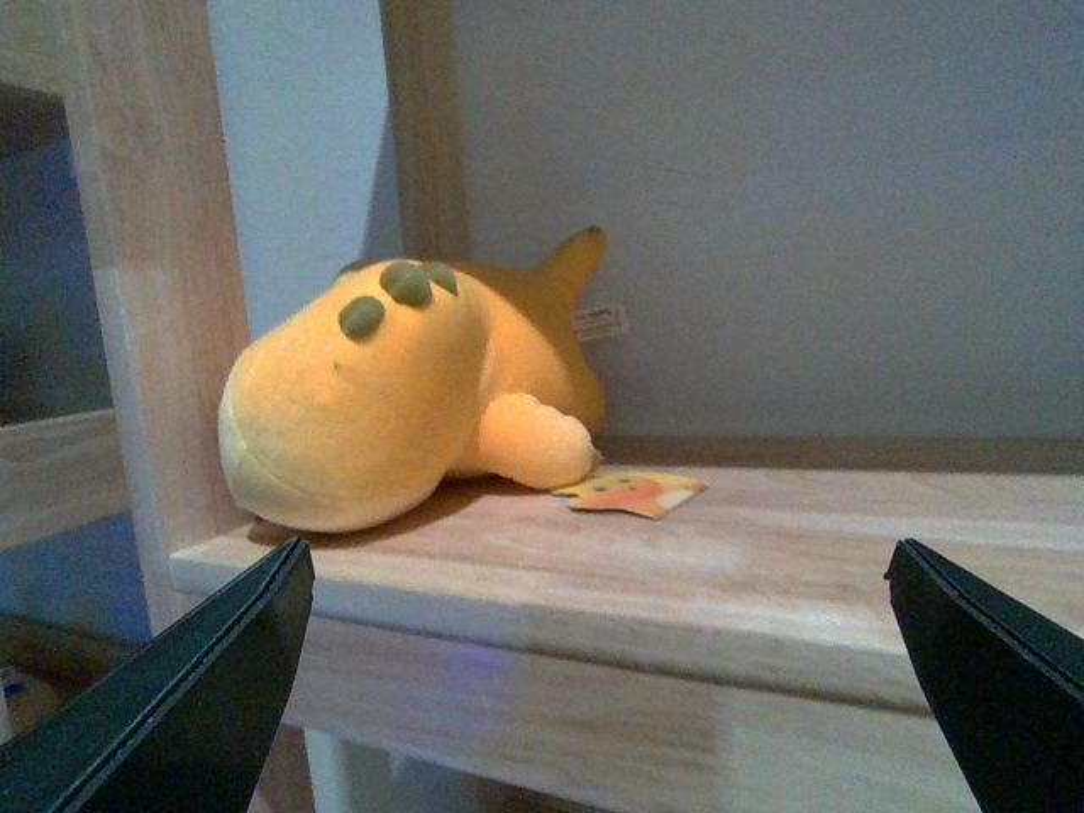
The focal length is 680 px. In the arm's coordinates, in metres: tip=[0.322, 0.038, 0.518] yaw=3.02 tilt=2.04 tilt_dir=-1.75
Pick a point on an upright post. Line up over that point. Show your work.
Upright post: pixel (161, 290)
Where the gripper would land: below the picture
Error right in the picture ≈ -0.171 m
Error up in the picture ≈ 0.206 m
Picture right, in the arm's axes = (cos(yaw), sin(yaw)) = (cos(3.02), sin(3.02)) = (-0.993, 0.121)
Picture up, in the arm's axes = (-sin(yaw), cos(yaw)) = (-0.121, -0.993)
Move = error right · picture right + error up · picture up = -0.171 · (-0.993, 0.121) + 0.206 · (-0.121, -0.993) = (0.145, -0.225) m
New position = tip + move = (0.322, 0.038) + (0.145, -0.225) = (0.467, -0.187) m
Length of the move = √(0.145² + (-0.225)²) = 0.268 m
Lined up already (within 0.02 m)? 0.268 ≥ 0.02, so no
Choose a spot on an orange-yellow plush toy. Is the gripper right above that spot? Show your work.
Orange-yellow plush toy: pixel (400, 400)
Where the gripper would land: below the picture
Error right in the picture ≈ -0.065 m
Error up in the picture ≈ 0.184 m
Picture right, in the arm's axes = (cos(yaw), sin(yaw)) = (cos(3.02), sin(3.02)) = (-0.993, 0.121)
Picture up, in the arm's axes = (-sin(yaw), cos(yaw)) = (-0.121, -0.993)
Move = error right · picture right + error up · picture up = -0.065 · (-0.993, 0.121) + 0.184 · (-0.121, -0.993) = (0.042, -0.191) m
New position = tip + move = (0.322, 0.038) + (0.042, -0.191) = (0.364, -0.153) m
Length of the move = √(0.042² + (-0.191)²) = 0.196 m
Lined up (within 0.02 m)? 0.196 ≥ 0.02, so no
